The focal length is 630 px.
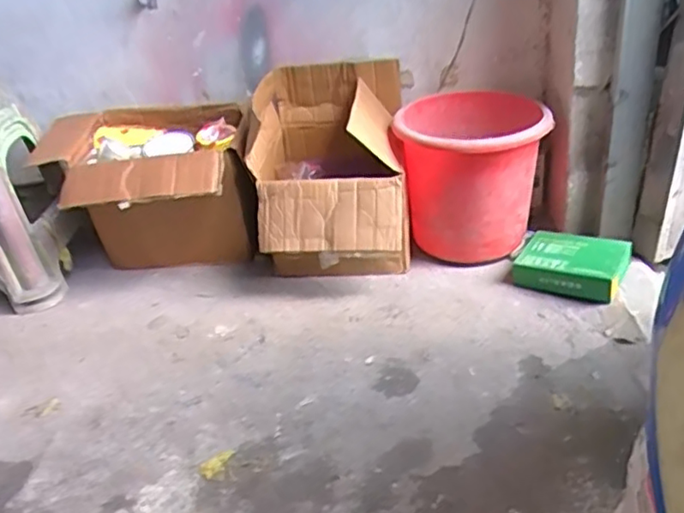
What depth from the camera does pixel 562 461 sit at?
1.032 meters

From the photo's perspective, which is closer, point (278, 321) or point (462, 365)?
point (462, 365)

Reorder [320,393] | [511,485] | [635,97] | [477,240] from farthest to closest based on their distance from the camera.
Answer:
[477,240]
[635,97]
[320,393]
[511,485]

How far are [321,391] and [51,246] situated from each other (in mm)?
838

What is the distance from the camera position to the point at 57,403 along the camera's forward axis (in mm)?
1285

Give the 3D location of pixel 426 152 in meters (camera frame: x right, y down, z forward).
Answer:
(0.203, -0.250, 1.517)

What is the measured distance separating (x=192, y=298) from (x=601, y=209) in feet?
3.437

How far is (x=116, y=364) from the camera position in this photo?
138.2 cm

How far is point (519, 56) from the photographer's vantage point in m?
1.733

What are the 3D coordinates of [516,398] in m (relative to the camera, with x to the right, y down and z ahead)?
(0.329, 0.267, 1.189)

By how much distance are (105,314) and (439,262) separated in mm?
863

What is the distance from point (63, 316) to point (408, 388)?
3.020ft

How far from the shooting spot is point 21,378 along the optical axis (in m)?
1.359

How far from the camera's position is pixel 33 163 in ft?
5.451

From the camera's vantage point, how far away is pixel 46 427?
1.247 metres

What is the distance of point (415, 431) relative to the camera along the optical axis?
3.669ft

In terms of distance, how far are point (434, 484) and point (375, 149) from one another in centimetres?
76.0

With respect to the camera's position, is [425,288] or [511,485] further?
[425,288]

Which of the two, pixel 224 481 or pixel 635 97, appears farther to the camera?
pixel 635 97

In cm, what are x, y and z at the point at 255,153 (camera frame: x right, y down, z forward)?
(-21.6, -25.5, 157.0)

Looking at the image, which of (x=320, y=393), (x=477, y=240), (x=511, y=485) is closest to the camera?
(x=511, y=485)

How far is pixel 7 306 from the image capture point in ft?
5.318

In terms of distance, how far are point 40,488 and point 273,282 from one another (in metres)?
0.726
